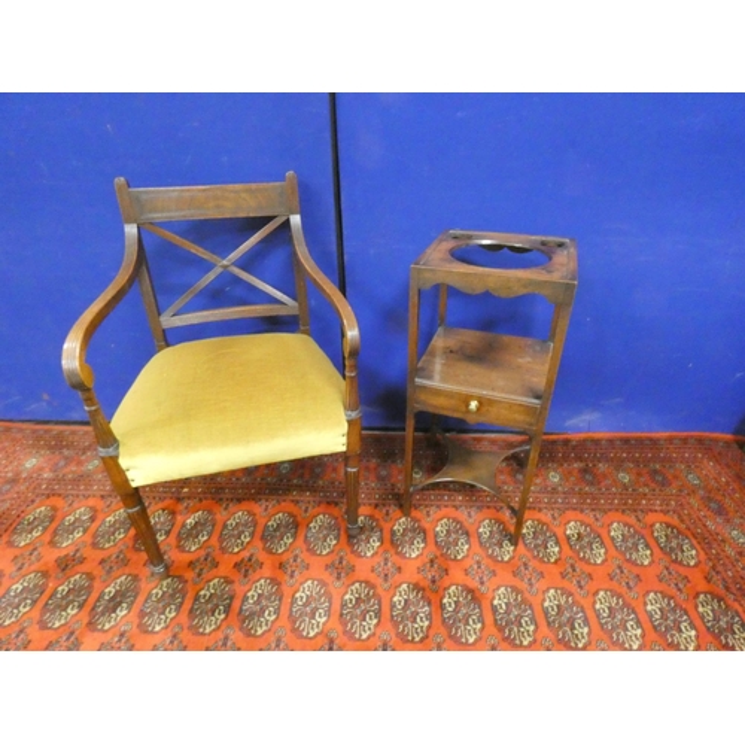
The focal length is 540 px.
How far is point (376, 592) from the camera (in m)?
1.236
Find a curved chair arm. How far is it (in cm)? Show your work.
Pixel: (341, 313)
Edges: (298, 215), (358, 428)
Span in the image = √((358 − 298)² + (428 − 215)²) = 221 px
True span ≈ 45.1 cm
Depth = focal length × true span ÷ span in the image = 540 × 45.1 ÷ 221 = 110.2 cm
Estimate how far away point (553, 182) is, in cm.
127.6
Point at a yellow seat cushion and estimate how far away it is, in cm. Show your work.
Pixel: (228, 409)
Edges: (115, 429), (341, 385)
Span in the image = √((341 − 115)² + (429 − 385)²) = 230 px
True span ≈ 47.6 cm
Depth = focal length × true span ÷ span in the image = 540 × 47.6 ÷ 230 = 111.8 cm
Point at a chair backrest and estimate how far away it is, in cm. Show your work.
Pixel: (212, 209)
Edges: (119, 209), (301, 276)
Span in the image = √((301 − 119)² + (276 − 209)²) = 194 px
True span ≈ 44.2 cm
Depth = focal length × true span ÷ span in the image = 540 × 44.2 ÷ 194 = 123.0 cm
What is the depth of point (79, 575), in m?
1.270
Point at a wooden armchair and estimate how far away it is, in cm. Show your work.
Pixel: (221, 371)
Edges: (167, 571), (215, 186)
Span in the image = √((215 − 167)² + (571 − 186)²) = 388 px
True span ≈ 81.2 cm
Depth = focal length × true span ÷ span in the image = 540 × 81.2 ÷ 388 = 113.0 cm
